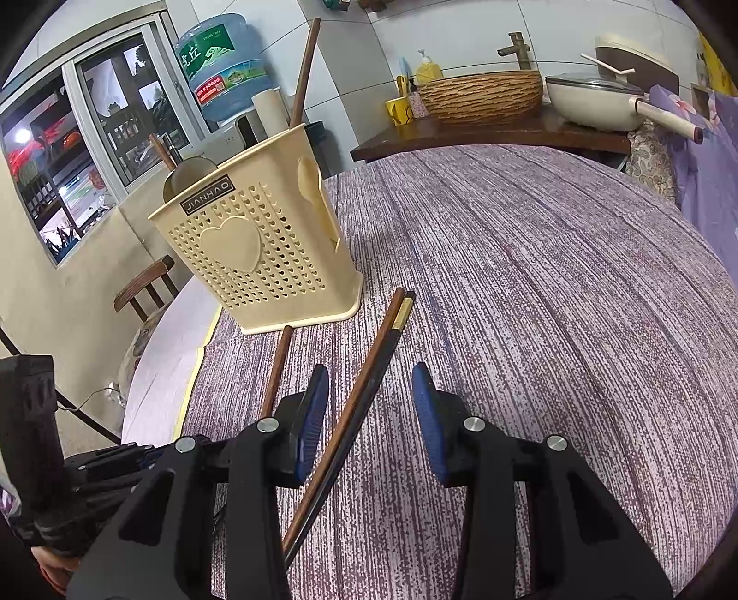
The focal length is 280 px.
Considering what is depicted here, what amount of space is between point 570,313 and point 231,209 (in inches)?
9.83

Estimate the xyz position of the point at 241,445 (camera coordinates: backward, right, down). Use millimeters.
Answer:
(-67, -36, 42)

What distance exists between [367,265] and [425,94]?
25.35 inches

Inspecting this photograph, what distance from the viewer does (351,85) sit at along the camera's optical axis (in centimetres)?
74.1

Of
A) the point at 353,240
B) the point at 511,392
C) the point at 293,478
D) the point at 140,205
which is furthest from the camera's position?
the point at 140,205

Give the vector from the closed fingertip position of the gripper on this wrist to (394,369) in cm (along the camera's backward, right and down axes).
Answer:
(-5.9, 1.6, 1.1)

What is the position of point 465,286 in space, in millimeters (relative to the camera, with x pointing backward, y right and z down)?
(-223, 78, -10)

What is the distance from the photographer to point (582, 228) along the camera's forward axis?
0.22 m

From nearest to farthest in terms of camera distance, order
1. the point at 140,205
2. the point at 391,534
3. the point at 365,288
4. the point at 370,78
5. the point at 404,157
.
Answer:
the point at 391,534, the point at 365,288, the point at 404,157, the point at 140,205, the point at 370,78

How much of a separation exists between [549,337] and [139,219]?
3.522 feet

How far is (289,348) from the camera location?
23.9 centimetres

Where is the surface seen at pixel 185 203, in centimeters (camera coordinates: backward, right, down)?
(-16.8, -13.5, -6.9)

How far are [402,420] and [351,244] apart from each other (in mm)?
224

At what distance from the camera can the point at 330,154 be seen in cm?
89.6

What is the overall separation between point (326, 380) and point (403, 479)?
0.08m

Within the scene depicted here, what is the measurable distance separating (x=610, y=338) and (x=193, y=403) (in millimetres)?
352

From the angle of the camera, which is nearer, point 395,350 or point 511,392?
point 511,392

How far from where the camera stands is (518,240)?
0.24 m

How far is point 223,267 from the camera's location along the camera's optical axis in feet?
0.70

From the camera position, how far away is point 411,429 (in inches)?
6.04

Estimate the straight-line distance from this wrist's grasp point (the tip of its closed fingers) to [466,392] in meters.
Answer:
0.07

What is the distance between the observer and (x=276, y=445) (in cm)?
7.3

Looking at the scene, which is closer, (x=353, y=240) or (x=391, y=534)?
(x=391, y=534)

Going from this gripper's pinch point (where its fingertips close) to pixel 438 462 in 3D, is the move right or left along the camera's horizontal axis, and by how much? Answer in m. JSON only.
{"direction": "right", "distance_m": 0.019}

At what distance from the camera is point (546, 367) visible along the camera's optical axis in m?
0.15

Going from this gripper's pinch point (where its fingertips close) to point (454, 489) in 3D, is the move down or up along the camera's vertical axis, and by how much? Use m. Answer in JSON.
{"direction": "down", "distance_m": 0.063}

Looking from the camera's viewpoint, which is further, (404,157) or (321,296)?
(404,157)
